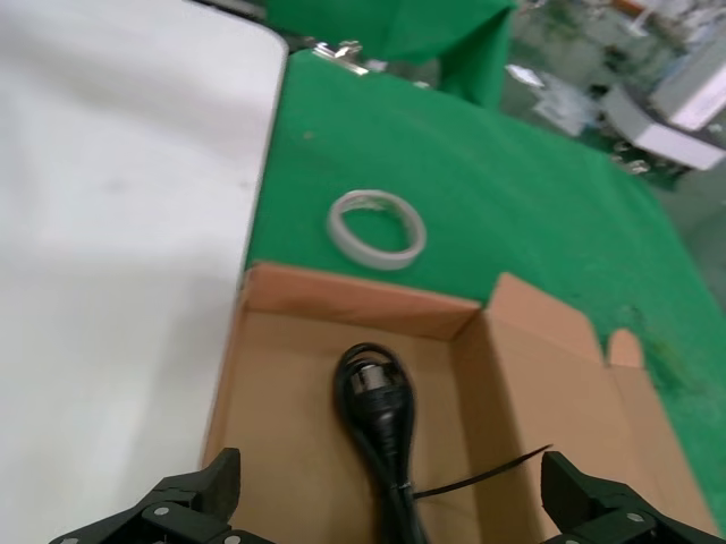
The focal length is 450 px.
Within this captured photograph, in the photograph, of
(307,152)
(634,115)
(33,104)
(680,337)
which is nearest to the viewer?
(33,104)

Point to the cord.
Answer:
(380, 397)

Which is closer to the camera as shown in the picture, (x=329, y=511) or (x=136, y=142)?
(x=329, y=511)

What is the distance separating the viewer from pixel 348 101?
0.56 m

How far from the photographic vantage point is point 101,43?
1.491 ft

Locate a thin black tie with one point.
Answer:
[490,473]

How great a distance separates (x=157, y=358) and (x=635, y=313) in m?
0.49

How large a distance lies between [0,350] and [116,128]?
0.22 meters

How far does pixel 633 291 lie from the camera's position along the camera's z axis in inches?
20.91

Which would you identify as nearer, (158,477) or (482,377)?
(158,477)

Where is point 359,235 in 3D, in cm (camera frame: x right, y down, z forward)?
(-0.6, -3.7, 41.9)

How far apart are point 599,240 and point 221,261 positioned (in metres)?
0.48

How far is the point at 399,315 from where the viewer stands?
347 millimetres

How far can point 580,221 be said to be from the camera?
1.926ft

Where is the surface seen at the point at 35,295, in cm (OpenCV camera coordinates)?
(-20.9, 1.3, 27.9)

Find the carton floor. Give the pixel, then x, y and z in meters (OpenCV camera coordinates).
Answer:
(285, 397), at (-0.054, 0.082, 0.297)

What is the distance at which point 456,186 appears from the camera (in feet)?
1.75

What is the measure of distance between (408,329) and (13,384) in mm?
260

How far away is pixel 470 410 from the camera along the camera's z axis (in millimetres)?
330

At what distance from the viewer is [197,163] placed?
40.0cm
